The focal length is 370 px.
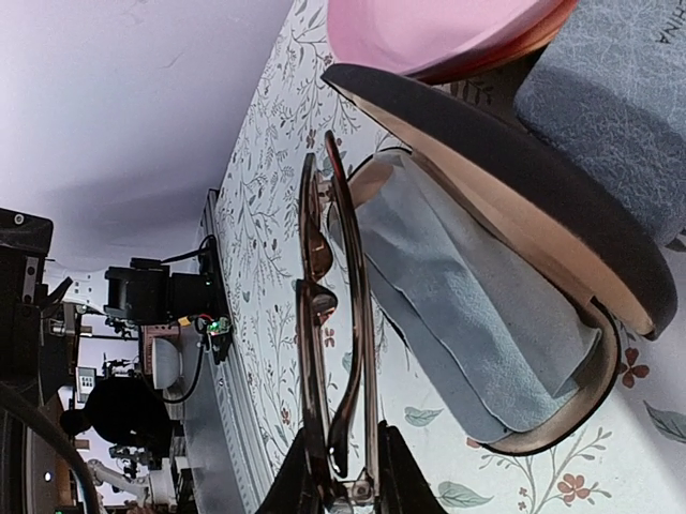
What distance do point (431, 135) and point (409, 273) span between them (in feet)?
0.25

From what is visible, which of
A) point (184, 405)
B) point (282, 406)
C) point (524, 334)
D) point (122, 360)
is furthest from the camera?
point (122, 360)

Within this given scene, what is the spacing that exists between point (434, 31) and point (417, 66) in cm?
5.1

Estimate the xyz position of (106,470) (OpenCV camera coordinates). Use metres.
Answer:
(-0.689, 0.625, 0.775)

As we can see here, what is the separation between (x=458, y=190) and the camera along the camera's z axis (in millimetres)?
138

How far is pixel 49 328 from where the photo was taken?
2.432 feet

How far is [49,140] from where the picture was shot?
0.46 meters

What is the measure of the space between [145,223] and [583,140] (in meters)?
0.75

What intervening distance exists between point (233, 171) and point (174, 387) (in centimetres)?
54.4

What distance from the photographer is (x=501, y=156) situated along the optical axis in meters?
0.07

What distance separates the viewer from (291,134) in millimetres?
338

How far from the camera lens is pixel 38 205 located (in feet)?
1.77

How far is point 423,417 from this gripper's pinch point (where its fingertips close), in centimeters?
8.6

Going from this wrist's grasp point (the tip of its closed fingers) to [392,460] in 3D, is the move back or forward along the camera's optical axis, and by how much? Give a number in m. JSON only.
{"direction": "back", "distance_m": 0.023}

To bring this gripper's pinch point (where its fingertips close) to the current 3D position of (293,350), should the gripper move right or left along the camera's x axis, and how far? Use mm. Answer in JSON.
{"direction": "left", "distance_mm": 43}

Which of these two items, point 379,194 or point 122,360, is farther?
point 122,360

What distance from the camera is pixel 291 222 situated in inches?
12.32

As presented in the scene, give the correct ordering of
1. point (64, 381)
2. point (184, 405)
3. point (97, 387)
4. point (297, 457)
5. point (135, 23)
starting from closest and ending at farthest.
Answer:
1. point (297, 457)
2. point (135, 23)
3. point (184, 405)
4. point (64, 381)
5. point (97, 387)

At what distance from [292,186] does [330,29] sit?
150 mm

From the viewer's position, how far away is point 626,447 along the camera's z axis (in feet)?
0.28

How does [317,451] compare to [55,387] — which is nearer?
[317,451]

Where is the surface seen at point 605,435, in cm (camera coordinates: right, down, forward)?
(8.9, 6.2, 9.3)

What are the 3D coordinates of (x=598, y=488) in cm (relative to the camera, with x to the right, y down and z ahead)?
(8.9, 8.2, 8.9)

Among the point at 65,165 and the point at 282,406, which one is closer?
the point at 282,406

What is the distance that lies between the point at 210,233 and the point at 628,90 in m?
0.60

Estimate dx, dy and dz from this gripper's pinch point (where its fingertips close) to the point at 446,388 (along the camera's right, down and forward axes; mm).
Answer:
(34, -6, 26)

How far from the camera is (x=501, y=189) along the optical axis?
0.225ft
